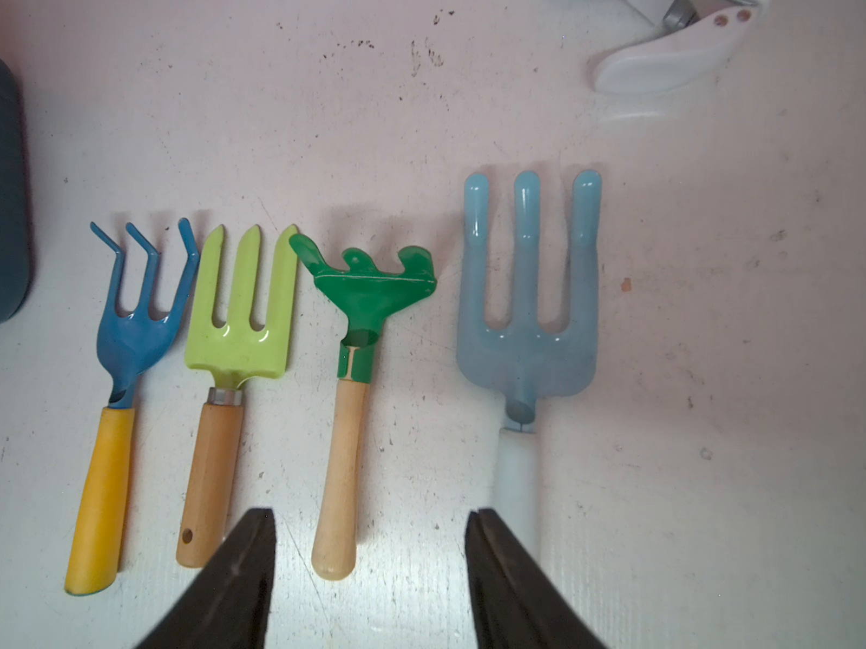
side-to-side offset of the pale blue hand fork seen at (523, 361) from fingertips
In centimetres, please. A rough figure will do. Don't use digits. Seven centimetres right
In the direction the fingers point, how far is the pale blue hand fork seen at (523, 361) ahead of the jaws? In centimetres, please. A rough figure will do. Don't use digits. Nine centimetres
